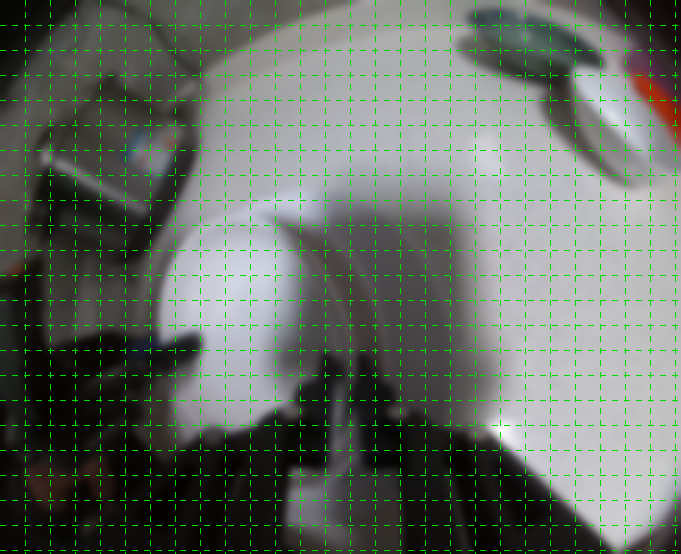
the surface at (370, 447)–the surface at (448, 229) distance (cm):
13
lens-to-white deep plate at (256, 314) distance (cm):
16
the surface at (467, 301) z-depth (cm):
14
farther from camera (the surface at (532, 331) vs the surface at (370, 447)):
surface at (532, 331)
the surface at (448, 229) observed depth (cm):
15
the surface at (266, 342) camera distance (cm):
16
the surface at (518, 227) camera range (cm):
13
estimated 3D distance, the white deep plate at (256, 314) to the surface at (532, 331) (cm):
17
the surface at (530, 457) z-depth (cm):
10
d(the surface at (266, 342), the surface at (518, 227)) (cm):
18
